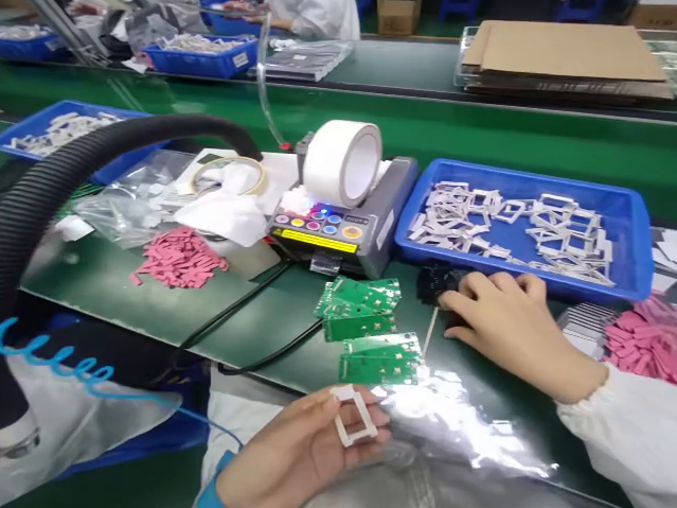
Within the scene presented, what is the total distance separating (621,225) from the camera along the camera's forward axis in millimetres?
368

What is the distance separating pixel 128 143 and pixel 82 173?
0.160 feet

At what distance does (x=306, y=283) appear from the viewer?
46.7cm

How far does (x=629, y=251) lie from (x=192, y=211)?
0.46 metres

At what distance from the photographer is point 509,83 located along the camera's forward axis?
57.8 cm

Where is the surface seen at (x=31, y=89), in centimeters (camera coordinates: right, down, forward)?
(-137.8, -98.0, 138.9)

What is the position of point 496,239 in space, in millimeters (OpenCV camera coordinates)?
(206, -27, 422)

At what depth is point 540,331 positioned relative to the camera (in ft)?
0.93

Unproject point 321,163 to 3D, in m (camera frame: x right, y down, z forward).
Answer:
(-0.013, -0.094, 0.248)

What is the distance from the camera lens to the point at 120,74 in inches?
36.08

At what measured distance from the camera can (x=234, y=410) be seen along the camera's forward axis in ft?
1.70

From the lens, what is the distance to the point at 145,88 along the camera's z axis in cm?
108.5

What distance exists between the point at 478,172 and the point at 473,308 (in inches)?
9.48

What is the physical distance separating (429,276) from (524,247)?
5.45 inches

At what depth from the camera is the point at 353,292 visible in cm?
40.0

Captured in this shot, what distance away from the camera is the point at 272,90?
30.32 inches

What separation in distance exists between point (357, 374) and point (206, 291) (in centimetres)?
22.5
